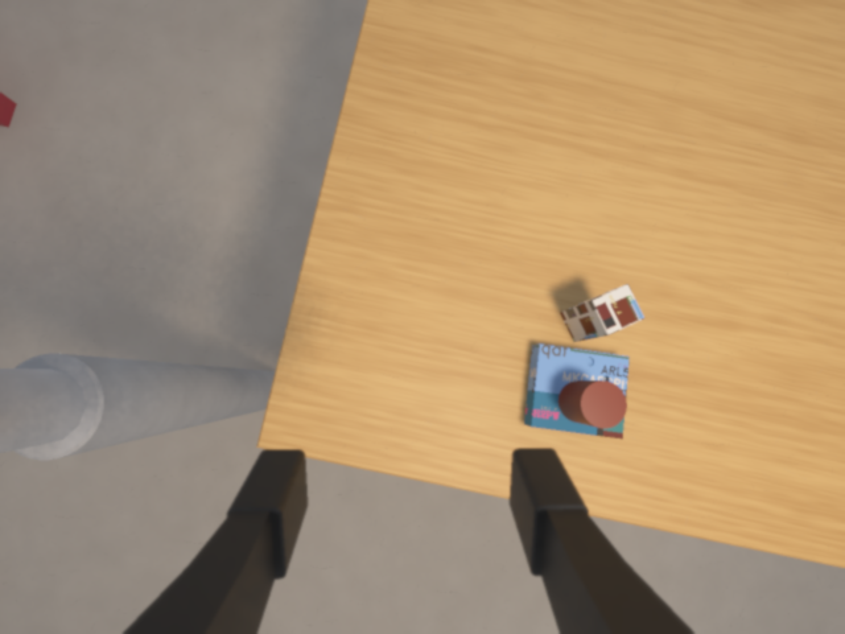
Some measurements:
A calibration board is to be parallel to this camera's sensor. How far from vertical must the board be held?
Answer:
82°.
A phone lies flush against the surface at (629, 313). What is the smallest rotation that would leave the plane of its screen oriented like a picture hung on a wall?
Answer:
90°.
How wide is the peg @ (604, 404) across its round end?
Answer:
4 cm.
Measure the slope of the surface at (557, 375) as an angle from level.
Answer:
0°.
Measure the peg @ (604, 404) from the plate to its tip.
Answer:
5 cm.
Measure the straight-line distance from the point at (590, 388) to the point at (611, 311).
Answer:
7 cm.
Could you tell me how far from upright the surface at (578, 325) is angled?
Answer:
0°.
